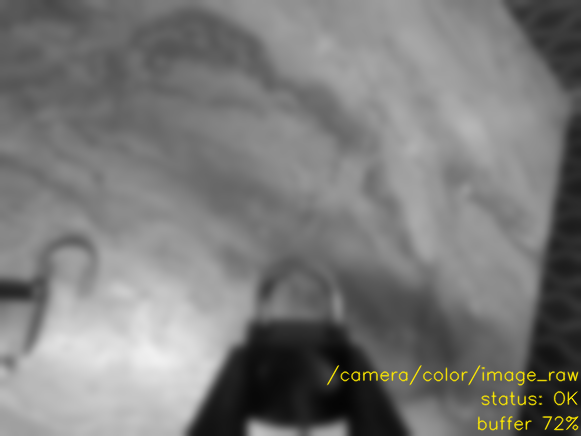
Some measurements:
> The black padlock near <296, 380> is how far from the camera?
approximately 3.3in
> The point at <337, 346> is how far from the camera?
approximately 3.4in
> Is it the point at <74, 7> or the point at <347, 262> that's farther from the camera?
the point at <347, 262>
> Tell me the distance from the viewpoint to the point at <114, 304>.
approximately 8.9in
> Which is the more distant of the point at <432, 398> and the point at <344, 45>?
the point at <432, 398>
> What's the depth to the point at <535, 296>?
approximately 21.2in
